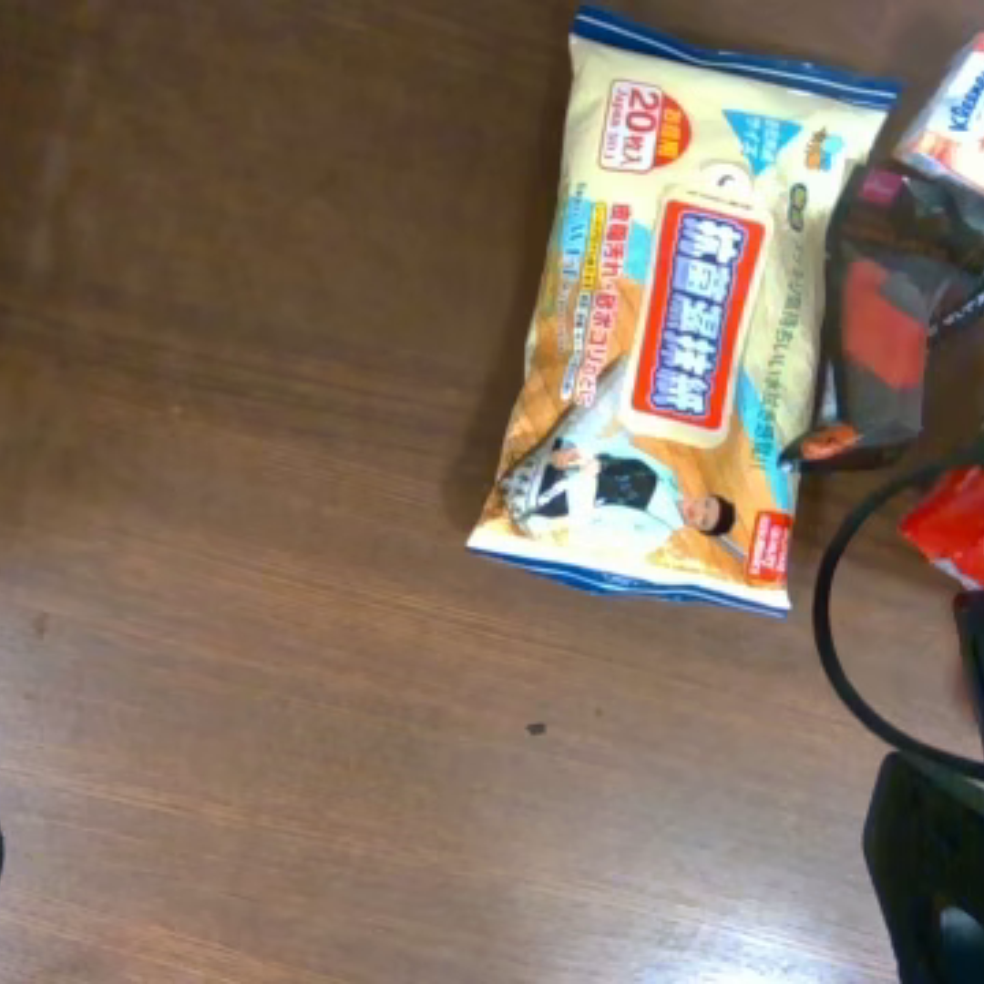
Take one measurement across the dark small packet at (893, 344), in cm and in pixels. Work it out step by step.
Actual size ≈ 12.6 cm
Opposite edges: (844, 469), (957, 187)
Apparent size = √((957 - 844)² + (469 - 187)²) = 304 px
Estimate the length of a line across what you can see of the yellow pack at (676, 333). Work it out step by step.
Actual size ≈ 22.4 cm
Opposite edges: (622, 591), (736, 53)
Apparent size = √((736 - 622)² + (591 - 53)²) = 550 px
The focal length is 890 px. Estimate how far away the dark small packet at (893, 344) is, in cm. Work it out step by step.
Depth = focal length × actual size / apparent size = 890 × 12.6 / 304 = 36.9 cm
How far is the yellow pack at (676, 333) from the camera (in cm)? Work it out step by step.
Depth = focal length × actual size / apparent size = 890 × 22.4 / 550 = 36.2 cm
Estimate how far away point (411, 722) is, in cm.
38.2
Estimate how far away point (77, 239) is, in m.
0.376
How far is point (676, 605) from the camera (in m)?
0.385
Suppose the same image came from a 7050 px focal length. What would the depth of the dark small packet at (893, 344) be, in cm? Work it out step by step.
Depth = focal length × actual size / apparent size = 7050 × 12.6 / 304 = 292.2 cm
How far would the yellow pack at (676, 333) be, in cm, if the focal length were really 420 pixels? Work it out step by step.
Depth = focal length × actual size / apparent size = 420 × 22.4 / 550 = 17.1 cm
